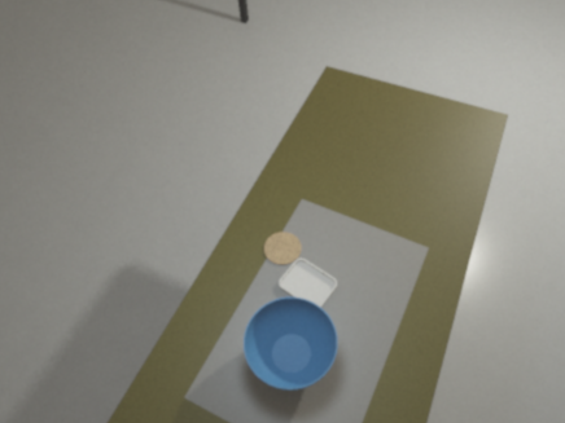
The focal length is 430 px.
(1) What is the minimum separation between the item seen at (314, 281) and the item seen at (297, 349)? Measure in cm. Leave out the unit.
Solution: 4.5
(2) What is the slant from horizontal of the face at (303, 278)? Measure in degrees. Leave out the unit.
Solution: 0
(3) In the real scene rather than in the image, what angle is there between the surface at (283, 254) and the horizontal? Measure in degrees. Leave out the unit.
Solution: 0
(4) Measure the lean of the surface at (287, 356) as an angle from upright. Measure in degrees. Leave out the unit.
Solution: 90
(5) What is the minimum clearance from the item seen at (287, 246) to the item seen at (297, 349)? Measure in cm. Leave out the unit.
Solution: 15.0
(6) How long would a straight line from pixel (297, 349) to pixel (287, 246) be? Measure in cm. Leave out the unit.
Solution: 27.8
